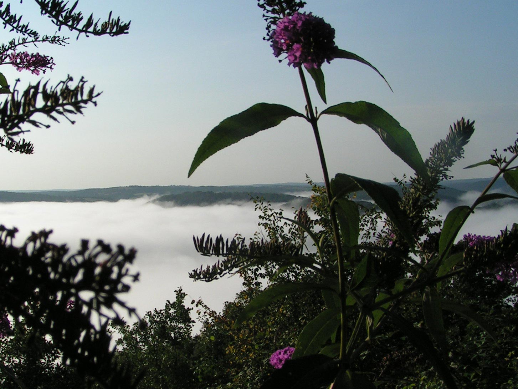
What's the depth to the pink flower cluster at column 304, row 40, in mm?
712 millimeters
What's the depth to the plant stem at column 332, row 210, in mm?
693 millimeters
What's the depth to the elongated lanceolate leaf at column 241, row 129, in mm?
703 millimeters
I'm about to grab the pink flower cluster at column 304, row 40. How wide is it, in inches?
2 inches
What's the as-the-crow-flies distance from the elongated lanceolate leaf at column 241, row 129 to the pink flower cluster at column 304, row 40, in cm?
11 centimeters
